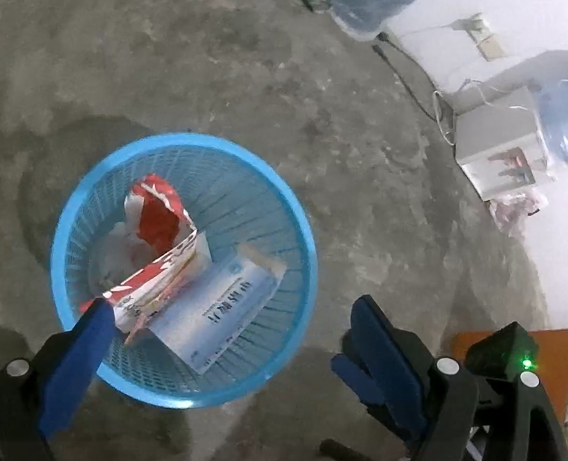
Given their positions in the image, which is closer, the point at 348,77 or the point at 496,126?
the point at 348,77

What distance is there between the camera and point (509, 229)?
126.9 centimetres

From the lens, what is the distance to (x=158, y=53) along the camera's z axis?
49.7 cm

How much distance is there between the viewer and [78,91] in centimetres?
41.1

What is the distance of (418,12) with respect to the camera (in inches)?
33.85

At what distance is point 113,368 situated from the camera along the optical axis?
222 mm

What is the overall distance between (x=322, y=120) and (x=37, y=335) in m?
0.672

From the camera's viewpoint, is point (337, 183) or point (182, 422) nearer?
point (182, 422)

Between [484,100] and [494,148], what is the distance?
23.6cm

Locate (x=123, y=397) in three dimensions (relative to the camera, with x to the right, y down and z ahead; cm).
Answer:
(-23.0, 25.5, 39.8)

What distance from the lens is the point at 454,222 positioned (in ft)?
3.152

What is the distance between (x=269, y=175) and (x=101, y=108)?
0.329m

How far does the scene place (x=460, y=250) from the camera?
3.154ft

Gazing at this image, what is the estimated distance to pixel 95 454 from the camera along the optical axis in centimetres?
35.4

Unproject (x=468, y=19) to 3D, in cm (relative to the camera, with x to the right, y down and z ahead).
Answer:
(65.3, -67.9, 79.0)

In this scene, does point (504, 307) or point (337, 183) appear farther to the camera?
point (504, 307)

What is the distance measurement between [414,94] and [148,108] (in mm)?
857

